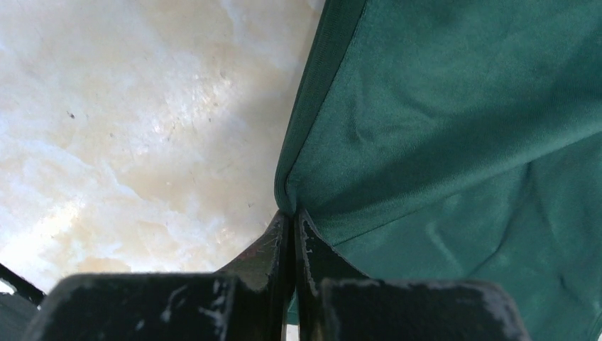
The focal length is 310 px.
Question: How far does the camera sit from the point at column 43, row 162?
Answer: 130 millimetres

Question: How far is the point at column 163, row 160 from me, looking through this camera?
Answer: 136 millimetres

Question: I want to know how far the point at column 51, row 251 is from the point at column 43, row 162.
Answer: 45 millimetres

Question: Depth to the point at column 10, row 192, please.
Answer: 132 millimetres

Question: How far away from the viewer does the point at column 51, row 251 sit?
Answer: 143 millimetres

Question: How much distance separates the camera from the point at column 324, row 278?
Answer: 72 millimetres

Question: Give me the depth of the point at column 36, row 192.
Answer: 134 millimetres

